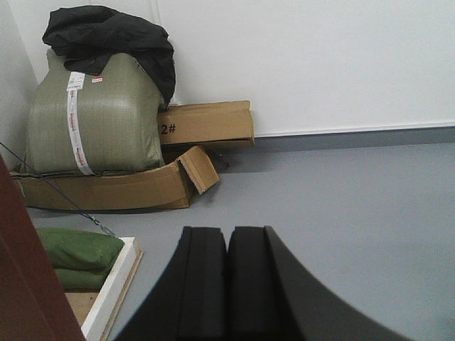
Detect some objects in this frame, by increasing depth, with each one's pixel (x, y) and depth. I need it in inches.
- white wooden tray: [97, 312], 44.3 in
- green folded fabric: [66, 248], 49.8 in
- green folded fabric: [70, 279], 50.4 in
- green wrapped bale: [117, 108], 61.7 in
- black jacket: [87, 36], 63.8 in
- brown cardboard box: [171, 185], 65.1 in
- brown cardboard box: [217, 124], 70.8 in

